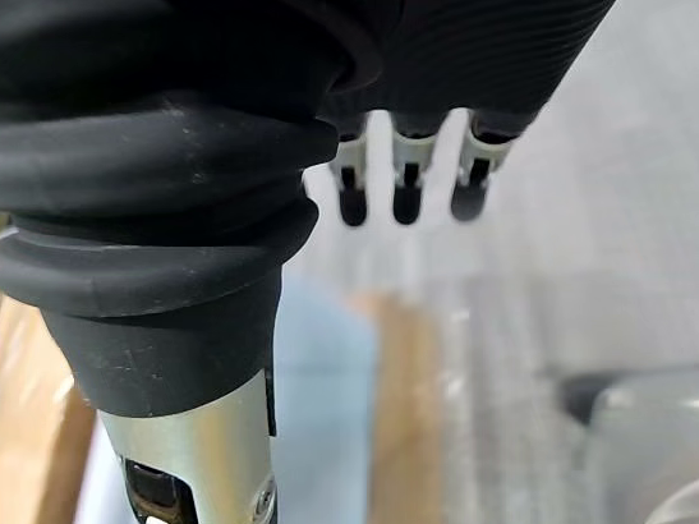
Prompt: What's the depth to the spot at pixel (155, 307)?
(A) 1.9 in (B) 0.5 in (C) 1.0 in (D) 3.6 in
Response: (A) 1.9 in

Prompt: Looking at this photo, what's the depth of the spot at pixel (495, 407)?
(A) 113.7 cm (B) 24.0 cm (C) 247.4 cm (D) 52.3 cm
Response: (D) 52.3 cm

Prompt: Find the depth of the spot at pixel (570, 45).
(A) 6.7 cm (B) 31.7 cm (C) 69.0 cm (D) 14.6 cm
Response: (A) 6.7 cm

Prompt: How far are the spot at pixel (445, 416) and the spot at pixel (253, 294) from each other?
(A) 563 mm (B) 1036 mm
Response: (A) 563 mm

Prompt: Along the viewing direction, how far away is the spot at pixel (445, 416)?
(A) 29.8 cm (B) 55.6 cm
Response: (B) 55.6 cm

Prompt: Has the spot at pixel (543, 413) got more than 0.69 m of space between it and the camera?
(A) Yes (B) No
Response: (B) No

